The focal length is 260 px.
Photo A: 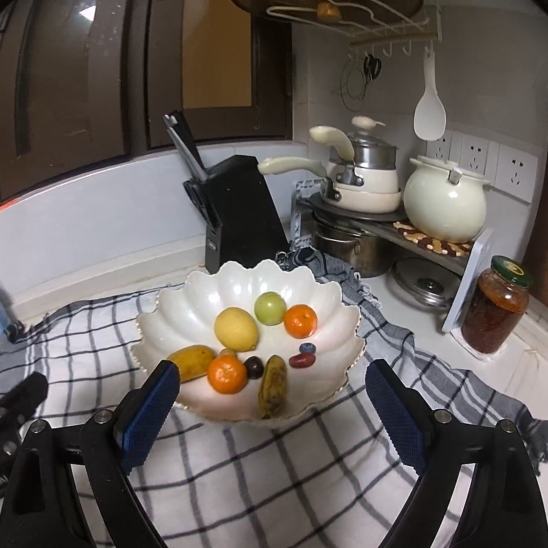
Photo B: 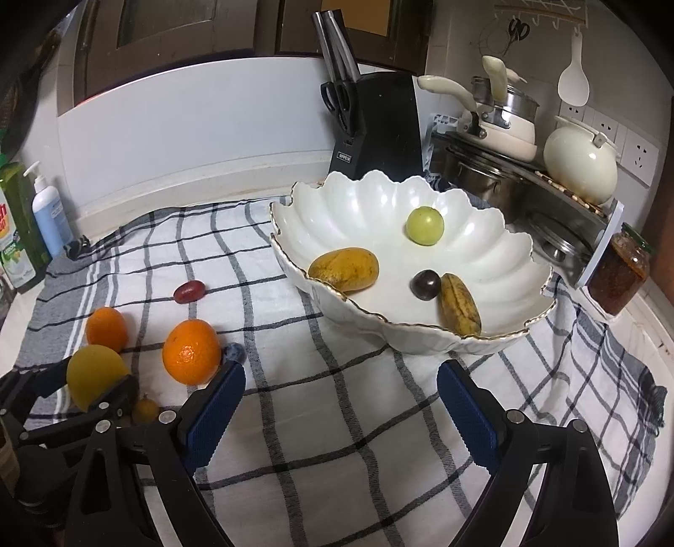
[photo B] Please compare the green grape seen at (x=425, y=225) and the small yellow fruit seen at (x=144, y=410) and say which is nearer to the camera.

Going with the small yellow fruit.

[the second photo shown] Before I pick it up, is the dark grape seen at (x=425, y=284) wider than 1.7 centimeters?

Yes

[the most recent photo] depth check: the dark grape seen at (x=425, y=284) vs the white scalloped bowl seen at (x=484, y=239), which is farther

The white scalloped bowl is further.

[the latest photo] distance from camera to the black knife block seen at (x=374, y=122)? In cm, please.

Roughly 32.9 centimeters from the viewpoint.

